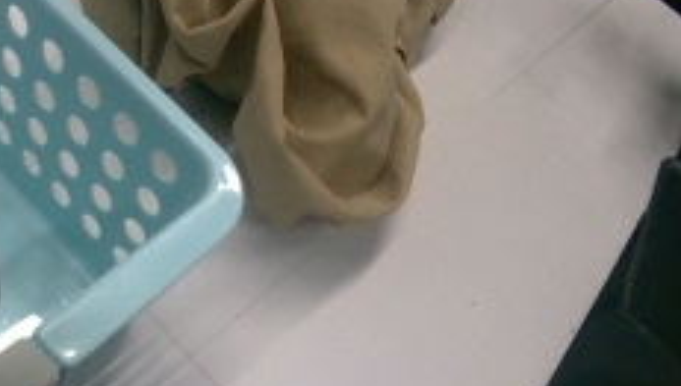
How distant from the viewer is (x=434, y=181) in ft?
1.06

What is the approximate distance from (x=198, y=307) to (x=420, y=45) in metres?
0.23

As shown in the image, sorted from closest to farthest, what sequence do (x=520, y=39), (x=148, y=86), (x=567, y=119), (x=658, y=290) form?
(x=658, y=290) < (x=148, y=86) < (x=567, y=119) < (x=520, y=39)

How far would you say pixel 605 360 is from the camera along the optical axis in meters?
0.30

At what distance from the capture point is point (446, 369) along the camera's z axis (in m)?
0.26

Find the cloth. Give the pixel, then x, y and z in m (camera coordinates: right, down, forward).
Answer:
(296, 48), at (-0.017, -0.054, 0.244)

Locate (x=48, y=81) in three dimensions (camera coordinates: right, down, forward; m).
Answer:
(-0.084, -0.032, 0.179)

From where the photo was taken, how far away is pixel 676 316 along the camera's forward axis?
0.280 ft

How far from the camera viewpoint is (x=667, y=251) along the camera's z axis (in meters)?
0.09

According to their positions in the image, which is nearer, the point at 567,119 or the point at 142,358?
the point at 142,358

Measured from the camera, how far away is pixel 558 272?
32.7 centimetres

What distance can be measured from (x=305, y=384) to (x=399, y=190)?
0.287 ft

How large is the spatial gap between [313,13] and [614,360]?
0.21 metres

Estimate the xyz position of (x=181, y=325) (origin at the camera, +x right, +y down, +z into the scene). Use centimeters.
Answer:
(-5.6, 4.6, 21.6)

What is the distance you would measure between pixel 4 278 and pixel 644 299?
0.18m

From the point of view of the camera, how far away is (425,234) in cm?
29.9

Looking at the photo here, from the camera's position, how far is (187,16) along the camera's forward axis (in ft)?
0.74

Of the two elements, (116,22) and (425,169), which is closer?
(116,22)
